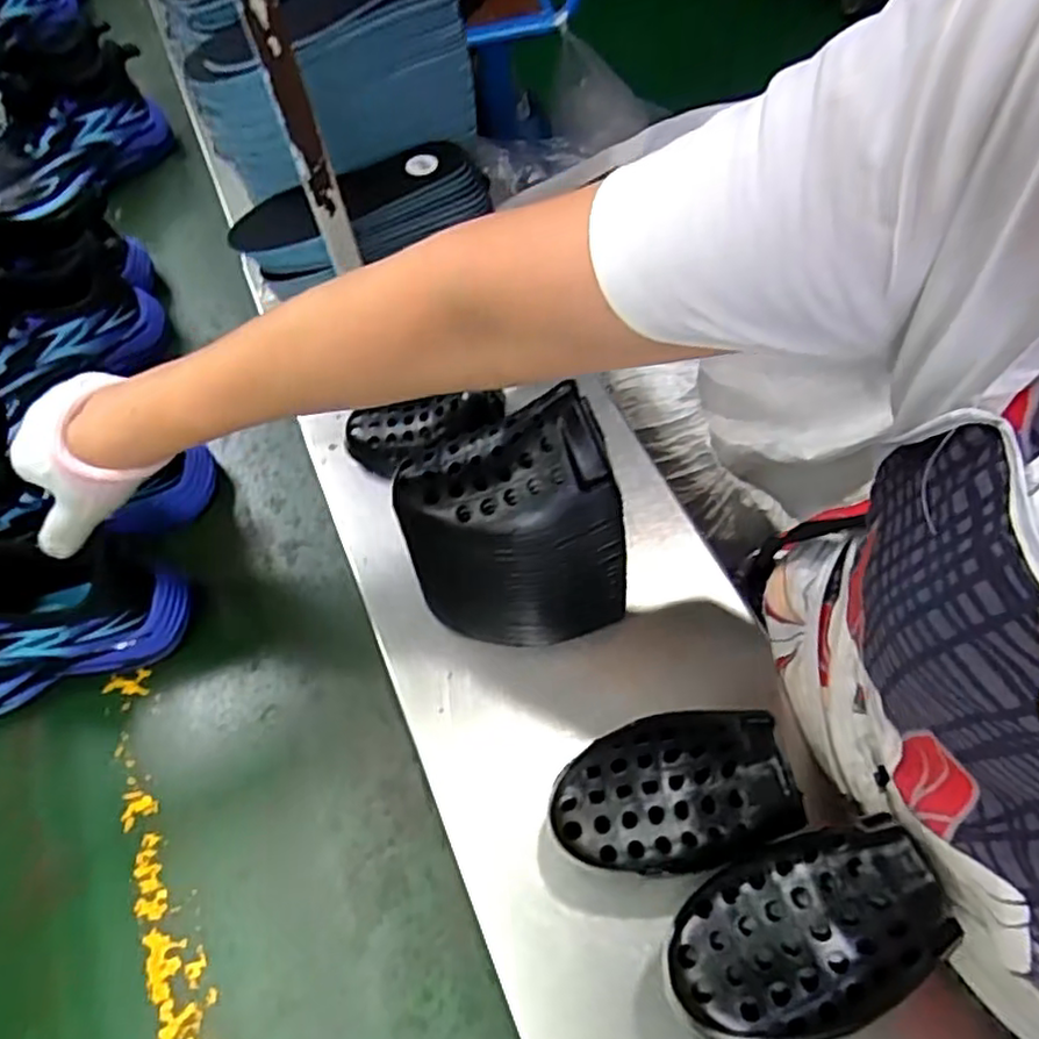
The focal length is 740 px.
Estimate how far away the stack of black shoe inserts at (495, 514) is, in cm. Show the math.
Endpoints: (505, 414), (578, 638)
Physical span: about 14.7 cm
Span in the image = sqrt((578 - 505)^2 + (638 - 414)^2) = 236 px
Distance from the camera = focal length * physical span / span in the image = 740 * 14.7 / 236 = 46.1 cm
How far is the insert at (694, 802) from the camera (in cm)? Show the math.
Endpoints: (550, 827), (789, 767)
Physical span: about 12.9 cm
Span in the image = sqrt((789 - 550)^2 + (827 - 767)^2) = 246 px
Distance from the camera = focal length * physical span / span in the image = 740 * 12.9 / 246 = 38.8 cm
